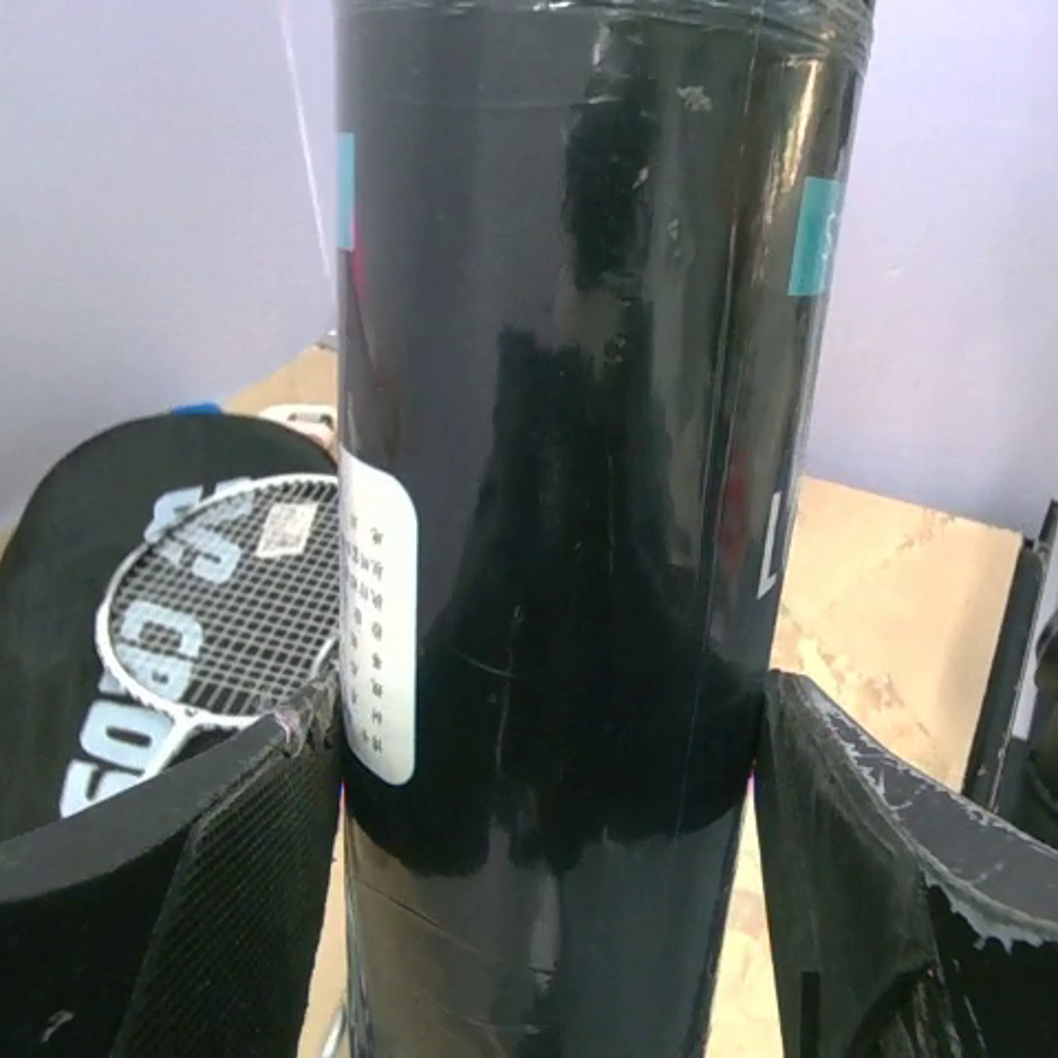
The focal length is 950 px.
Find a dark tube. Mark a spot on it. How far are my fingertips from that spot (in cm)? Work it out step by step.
Where the fingertips would meet: pixel (577, 698), depth ≈ 14.8 cm
Dark tube: pixel (596, 144), depth ≈ 8.7 cm
Forward = object depth - fingertip depth = 8.7 - 14.8 = -6.1 cm
Right of the fingertips ≈ 0.5 cm
Down from the fingertips ≈ -6.1 cm
Distance = √(forward² + right² + down²) = √((-6.1)² + 0.5² + (-6.1)²) = 8.6 cm
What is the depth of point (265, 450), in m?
0.758
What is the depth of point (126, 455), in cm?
71.6
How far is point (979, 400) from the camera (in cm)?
73.9
